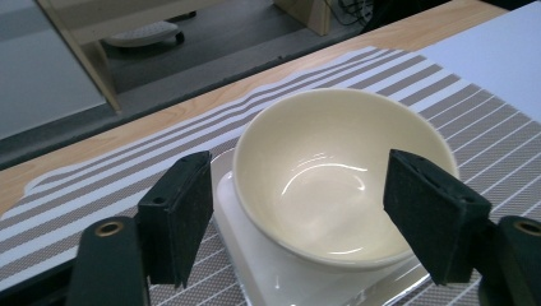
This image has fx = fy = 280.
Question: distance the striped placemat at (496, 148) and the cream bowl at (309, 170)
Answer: 16.1 cm

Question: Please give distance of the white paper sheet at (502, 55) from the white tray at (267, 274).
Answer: 35.4 cm

